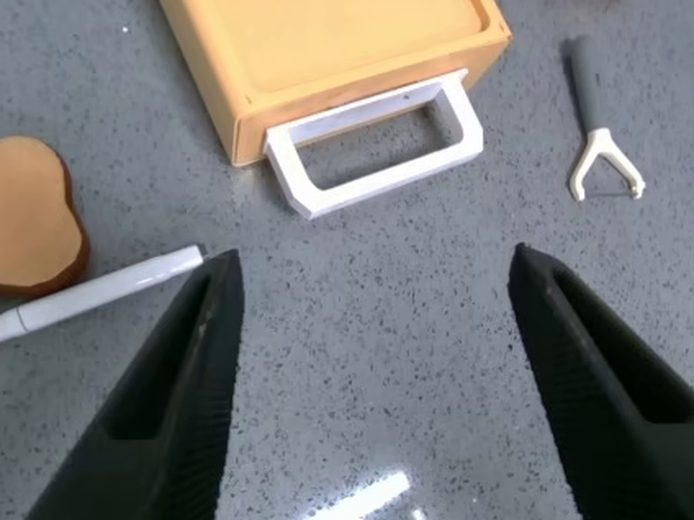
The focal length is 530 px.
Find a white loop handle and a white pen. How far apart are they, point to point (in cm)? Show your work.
White loop handle: at (313, 200), depth ≈ 33.1 cm
White pen: at (131, 280), depth ≈ 32.5 cm
Gap in the image plane ≈ 12.2 cm
Depth gap = 33.1 - 32.5 = 0.6 cm
Straight-line distance = sqrt(gap in the image plane^2 + depth gap^2) = sqrt(12.2^2 + 0.6^2) = 12.2 cm
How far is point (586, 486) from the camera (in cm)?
9.1
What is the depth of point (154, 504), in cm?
6.8
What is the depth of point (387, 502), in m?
0.346
